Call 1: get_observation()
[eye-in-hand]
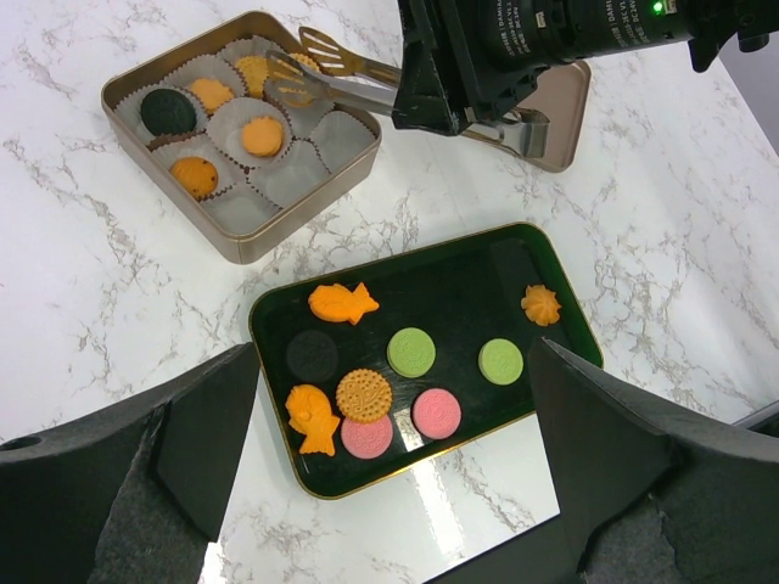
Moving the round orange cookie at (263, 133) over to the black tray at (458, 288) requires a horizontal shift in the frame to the right.
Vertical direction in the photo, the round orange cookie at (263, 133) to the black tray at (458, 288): down.
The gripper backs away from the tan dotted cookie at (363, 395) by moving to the right.
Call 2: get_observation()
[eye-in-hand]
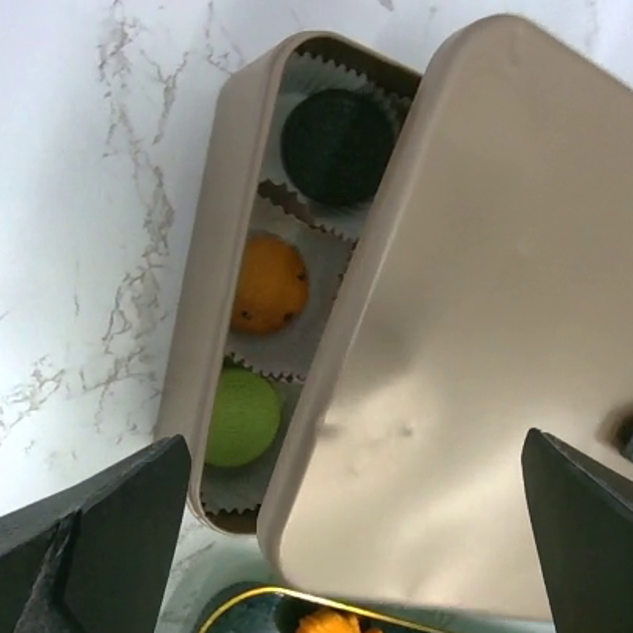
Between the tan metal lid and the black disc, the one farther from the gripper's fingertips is the black disc.
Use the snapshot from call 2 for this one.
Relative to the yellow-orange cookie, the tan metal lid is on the right in the image.
